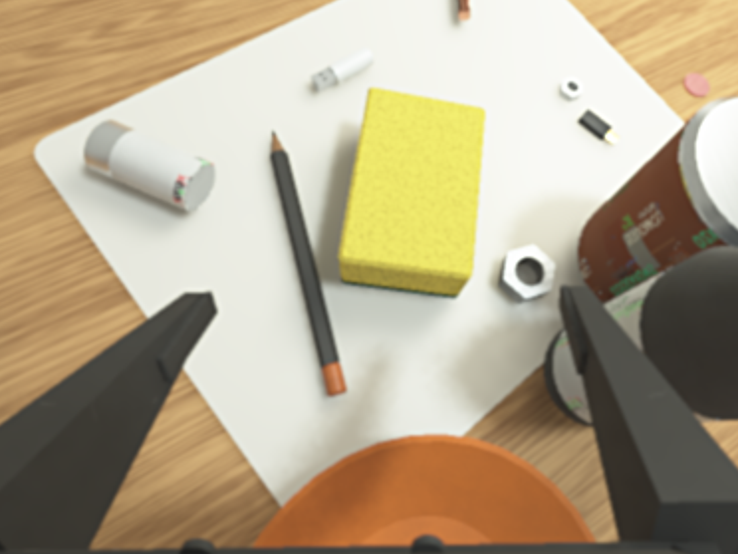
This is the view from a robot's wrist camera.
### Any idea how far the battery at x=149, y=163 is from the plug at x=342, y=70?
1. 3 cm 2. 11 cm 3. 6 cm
2.

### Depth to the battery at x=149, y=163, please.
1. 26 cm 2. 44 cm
1.

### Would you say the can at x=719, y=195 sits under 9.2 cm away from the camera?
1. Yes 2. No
2.

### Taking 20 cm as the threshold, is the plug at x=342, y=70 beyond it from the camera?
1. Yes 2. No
1.

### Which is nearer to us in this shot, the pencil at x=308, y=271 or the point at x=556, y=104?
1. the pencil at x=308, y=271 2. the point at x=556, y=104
1.

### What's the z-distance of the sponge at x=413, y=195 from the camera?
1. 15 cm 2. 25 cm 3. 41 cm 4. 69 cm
2.

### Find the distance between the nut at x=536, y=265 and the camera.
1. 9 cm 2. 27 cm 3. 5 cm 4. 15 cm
2.

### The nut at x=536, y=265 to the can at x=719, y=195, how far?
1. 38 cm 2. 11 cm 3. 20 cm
2.

